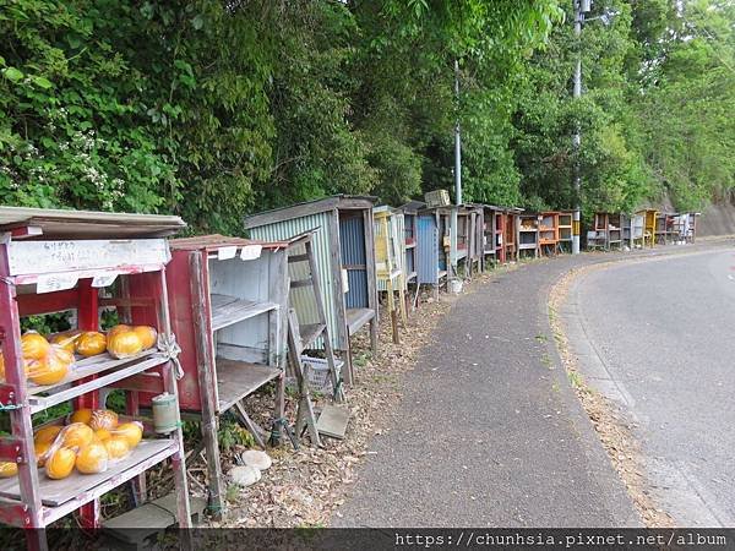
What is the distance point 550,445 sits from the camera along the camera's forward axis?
4.50m

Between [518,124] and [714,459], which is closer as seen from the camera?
[714,459]

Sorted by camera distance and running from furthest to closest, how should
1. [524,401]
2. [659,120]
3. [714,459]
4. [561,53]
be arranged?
[659,120]
[561,53]
[524,401]
[714,459]

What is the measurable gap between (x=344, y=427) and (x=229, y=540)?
67.6 inches

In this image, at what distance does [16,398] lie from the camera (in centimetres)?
220

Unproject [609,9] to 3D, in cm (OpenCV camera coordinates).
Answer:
(1186, -1306, 2555)

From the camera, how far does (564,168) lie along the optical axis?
77.2ft

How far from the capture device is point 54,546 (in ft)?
10.3

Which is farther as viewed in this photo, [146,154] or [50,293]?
[146,154]

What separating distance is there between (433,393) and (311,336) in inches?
62.1

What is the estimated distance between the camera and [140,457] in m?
2.76

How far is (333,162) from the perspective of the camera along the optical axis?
8555 mm

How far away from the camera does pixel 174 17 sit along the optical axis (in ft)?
16.8

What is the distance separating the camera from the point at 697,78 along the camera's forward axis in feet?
106

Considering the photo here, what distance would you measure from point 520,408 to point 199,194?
4.24m

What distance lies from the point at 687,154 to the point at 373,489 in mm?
36636

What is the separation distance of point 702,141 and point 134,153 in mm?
36480

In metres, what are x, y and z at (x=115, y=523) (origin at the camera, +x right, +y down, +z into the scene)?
(-1.46, 1.43, 3.01)

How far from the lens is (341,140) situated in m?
8.30

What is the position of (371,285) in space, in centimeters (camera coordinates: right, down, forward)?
(6, 14, 711)

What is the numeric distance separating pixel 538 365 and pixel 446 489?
3.48 metres

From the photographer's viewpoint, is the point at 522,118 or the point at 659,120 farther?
the point at 659,120

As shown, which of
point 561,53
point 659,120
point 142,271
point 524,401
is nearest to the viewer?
point 142,271
